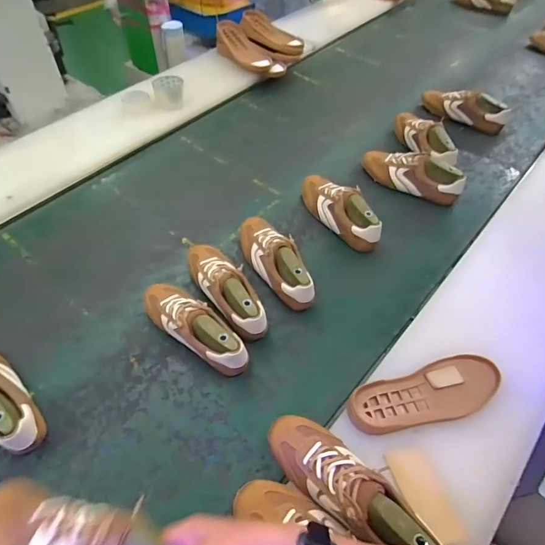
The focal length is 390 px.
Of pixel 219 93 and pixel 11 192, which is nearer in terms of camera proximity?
pixel 11 192

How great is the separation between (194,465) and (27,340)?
0.419 metres

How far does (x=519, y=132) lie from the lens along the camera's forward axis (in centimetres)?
130.3

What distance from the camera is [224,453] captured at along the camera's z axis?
62.6 cm

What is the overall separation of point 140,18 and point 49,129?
2.416 feet

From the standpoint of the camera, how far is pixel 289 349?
0.780 m

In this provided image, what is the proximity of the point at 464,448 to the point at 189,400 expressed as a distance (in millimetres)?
455

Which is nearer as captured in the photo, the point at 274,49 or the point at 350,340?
the point at 350,340

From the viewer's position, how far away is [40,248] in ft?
2.891

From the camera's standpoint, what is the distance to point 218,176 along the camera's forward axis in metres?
1.068

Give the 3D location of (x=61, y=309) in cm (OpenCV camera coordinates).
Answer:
(-43.7, 7.8, 79.4)

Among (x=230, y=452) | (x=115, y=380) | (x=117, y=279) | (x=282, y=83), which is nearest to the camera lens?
(x=230, y=452)

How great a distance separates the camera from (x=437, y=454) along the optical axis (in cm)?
62.2

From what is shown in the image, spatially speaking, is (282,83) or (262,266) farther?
(282,83)

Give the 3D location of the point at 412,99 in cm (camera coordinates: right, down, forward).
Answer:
(48.3, -60.0, 139.9)

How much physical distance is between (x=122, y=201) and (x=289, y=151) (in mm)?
478

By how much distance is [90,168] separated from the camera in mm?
1023

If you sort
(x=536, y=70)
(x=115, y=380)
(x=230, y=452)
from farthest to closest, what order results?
(x=536, y=70), (x=115, y=380), (x=230, y=452)

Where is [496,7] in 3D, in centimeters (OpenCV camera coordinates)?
(101.6, -120.3, 185.9)

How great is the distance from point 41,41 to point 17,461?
1.043 meters

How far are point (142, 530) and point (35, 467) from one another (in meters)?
0.357

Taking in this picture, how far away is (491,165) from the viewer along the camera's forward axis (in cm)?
114.7

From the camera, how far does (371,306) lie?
0.831 m
